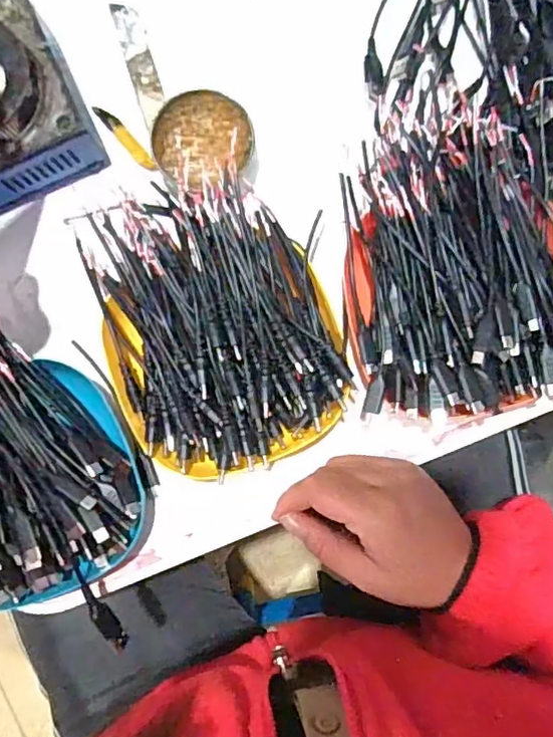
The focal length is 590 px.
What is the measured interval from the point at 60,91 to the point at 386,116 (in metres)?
0.196

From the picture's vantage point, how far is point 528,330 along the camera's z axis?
0.333 metres

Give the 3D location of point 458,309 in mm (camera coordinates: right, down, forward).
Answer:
(101, -32, 324)

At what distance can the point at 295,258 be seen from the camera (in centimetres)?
36.4

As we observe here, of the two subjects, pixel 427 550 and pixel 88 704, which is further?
pixel 88 704

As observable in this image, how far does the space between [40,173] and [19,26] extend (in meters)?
0.080

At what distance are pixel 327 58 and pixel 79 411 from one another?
0.277m

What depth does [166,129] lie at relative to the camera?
39.0 cm

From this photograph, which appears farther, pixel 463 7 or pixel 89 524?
pixel 463 7

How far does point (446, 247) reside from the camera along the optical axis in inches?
13.27

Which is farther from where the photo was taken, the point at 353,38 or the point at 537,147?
the point at 353,38

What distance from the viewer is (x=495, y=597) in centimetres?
30.5

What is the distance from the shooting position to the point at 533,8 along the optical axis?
1.246 ft

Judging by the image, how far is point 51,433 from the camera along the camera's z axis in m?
0.364

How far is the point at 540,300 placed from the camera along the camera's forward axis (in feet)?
1.091

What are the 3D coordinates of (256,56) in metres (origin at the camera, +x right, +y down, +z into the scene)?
(-0.011, -0.203, 0.417)

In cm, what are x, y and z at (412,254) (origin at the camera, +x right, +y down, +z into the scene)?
(7.8, -6.4, 33.7)

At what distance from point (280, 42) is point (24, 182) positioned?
0.616ft

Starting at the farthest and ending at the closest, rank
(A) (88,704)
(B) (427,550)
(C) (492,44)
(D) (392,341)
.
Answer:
(A) (88,704) → (C) (492,44) → (D) (392,341) → (B) (427,550)

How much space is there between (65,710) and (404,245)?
1.420 ft

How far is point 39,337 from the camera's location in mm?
413

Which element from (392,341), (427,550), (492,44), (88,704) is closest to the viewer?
(427,550)

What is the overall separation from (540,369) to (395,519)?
0.122m
